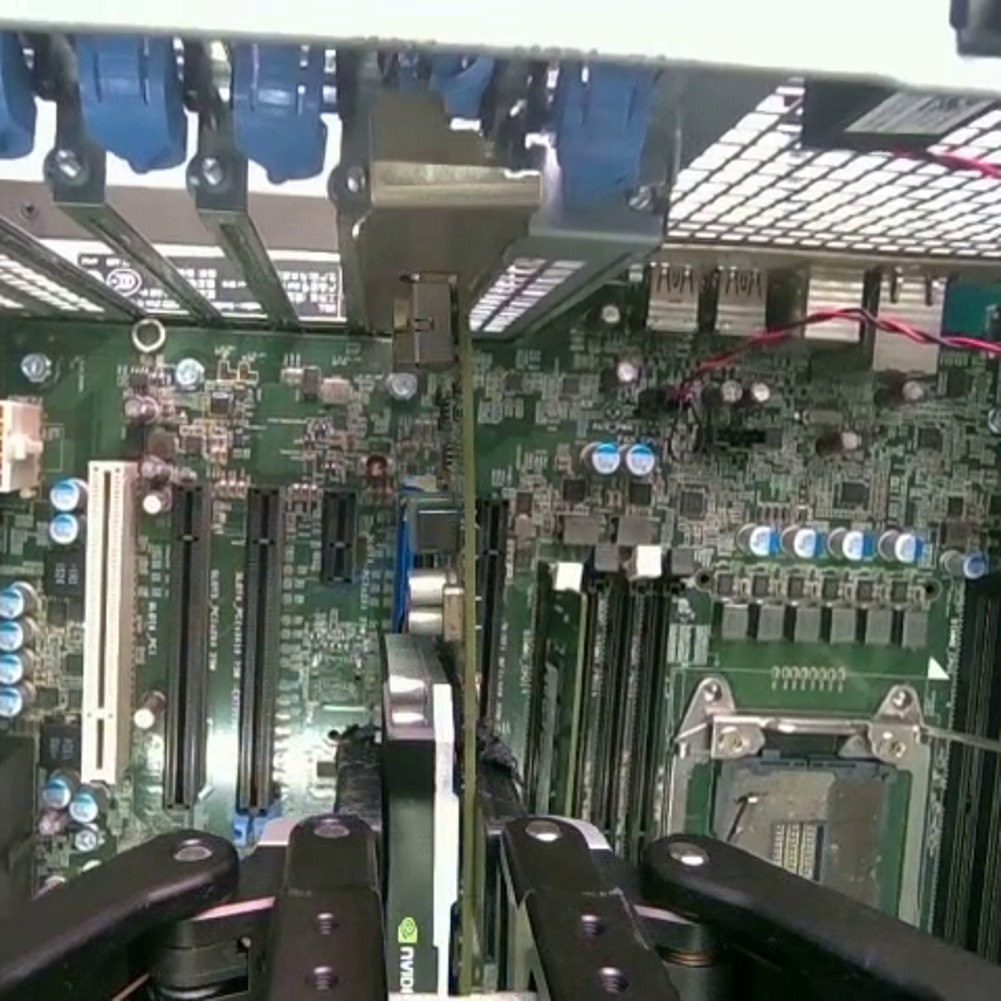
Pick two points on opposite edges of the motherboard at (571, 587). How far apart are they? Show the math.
Real size: about 27.4 cm
Edge pixels: (1, 562), (966, 605)
Size in pixels = sqrt((966 - 1)^2 + (605 - 562)^2) = 966 px
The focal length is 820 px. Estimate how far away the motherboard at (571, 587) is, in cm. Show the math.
Depth = focal length * real size / size in pixels = 820 * 27.4 / 966 = 23.3 cm
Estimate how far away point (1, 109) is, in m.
0.10
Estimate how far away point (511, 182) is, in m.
0.12
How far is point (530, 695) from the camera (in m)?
0.23
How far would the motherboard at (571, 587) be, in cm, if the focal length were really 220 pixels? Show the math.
Depth = focal length * real size / size in pixels = 220 * 27.4 / 966 = 6.2 cm
